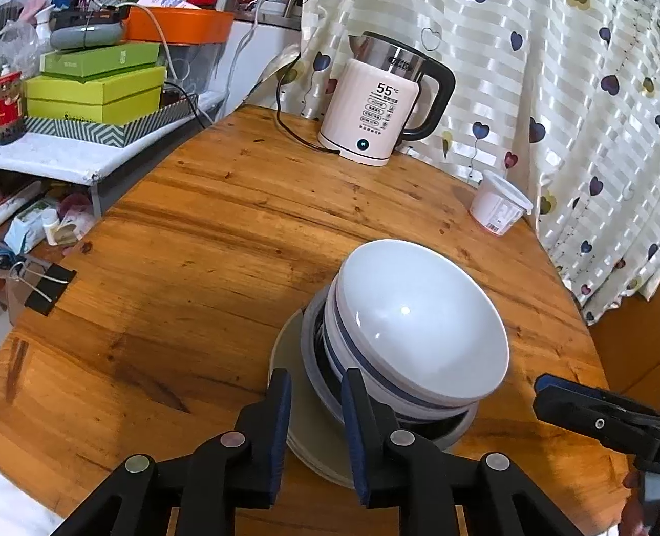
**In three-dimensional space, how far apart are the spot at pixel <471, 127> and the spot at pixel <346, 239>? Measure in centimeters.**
Approx. 55.9 centimeters

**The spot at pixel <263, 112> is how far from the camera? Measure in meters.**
Approx. 0.614 meters

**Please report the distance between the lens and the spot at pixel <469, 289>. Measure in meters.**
Approx. 0.192 meters

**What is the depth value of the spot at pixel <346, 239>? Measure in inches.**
Approx. 14.1 inches

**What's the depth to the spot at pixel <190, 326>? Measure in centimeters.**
Approx. 21.6 centimeters

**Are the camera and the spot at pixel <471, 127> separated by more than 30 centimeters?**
Yes

